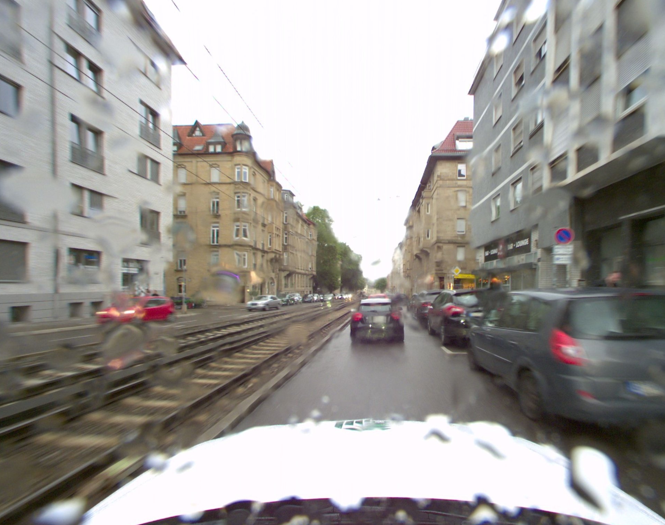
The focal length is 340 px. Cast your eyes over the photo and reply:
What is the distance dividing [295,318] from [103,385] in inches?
612

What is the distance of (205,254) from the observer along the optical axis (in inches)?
1679

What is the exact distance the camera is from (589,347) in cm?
309

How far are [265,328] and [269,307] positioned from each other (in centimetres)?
1658

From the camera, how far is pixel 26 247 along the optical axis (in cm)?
1675

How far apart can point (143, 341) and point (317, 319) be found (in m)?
11.2

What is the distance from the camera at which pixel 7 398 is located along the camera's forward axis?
524 centimetres

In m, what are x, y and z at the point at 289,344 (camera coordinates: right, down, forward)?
(-1.39, 2.69, 11.05)

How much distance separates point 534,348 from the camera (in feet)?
11.7

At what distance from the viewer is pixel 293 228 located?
200 ft

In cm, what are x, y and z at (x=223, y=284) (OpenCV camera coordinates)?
(-1317, 287, 4214)

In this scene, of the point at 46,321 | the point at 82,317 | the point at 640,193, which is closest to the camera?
the point at 640,193

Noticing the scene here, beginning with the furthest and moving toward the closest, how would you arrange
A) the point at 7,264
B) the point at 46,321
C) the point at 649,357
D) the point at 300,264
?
1. the point at 300,264
2. the point at 46,321
3. the point at 7,264
4. the point at 649,357

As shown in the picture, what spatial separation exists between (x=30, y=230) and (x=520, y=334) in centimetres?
2088

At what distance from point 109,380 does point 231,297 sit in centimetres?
3683

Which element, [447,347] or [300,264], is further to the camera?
[300,264]

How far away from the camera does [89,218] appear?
2020cm

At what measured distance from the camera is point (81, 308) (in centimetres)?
1935

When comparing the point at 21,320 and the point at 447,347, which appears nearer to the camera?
the point at 447,347

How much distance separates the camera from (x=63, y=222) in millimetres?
18537

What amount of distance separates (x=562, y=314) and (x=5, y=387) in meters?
8.88

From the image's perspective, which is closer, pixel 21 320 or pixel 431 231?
pixel 21 320

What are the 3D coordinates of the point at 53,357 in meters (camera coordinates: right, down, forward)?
(-6.52, 2.23, 8.25)
